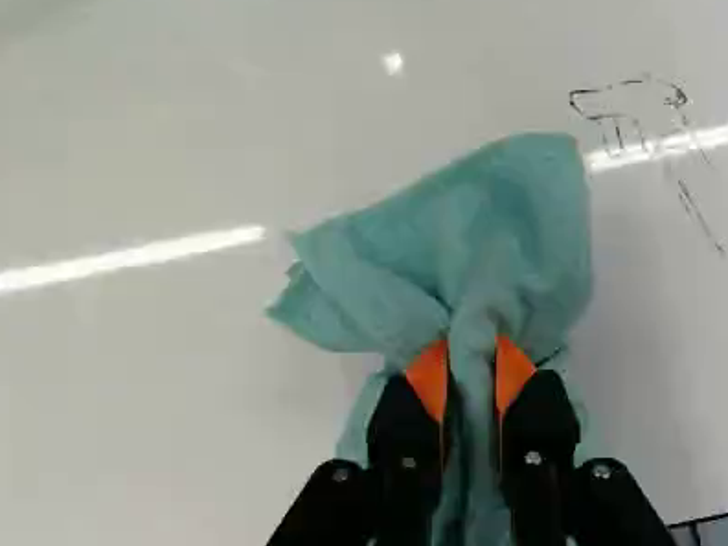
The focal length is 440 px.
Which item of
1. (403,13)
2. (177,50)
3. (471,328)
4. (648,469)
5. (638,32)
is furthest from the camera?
(177,50)

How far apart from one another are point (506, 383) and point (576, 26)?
0.910 ft

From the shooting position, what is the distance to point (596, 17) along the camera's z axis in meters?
0.275

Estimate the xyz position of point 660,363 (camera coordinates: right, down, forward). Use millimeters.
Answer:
(165, 51, 215)

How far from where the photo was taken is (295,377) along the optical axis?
0.279m

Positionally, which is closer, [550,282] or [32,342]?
[550,282]

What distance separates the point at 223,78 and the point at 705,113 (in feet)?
1.096

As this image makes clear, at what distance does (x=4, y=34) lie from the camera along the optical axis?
0.430m

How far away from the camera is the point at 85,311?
337mm

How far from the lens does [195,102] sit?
1.161 feet

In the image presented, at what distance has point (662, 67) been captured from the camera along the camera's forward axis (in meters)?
0.253

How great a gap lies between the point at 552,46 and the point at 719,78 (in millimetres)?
111

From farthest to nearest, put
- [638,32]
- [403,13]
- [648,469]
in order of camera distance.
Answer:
[403,13] > [638,32] > [648,469]

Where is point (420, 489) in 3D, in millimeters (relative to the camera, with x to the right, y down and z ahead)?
(14, 53, 105)

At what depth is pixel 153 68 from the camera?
374mm

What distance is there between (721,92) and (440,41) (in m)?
0.191

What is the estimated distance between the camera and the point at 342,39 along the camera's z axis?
331 millimetres

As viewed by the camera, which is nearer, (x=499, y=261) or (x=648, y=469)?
(x=499, y=261)

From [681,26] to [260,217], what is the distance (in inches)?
12.21

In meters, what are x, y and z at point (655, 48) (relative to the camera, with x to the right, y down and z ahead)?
(0.191, -0.151, 0.258)

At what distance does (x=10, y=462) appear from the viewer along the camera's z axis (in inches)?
12.84

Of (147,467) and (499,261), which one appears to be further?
(147,467)

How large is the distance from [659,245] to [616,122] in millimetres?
86
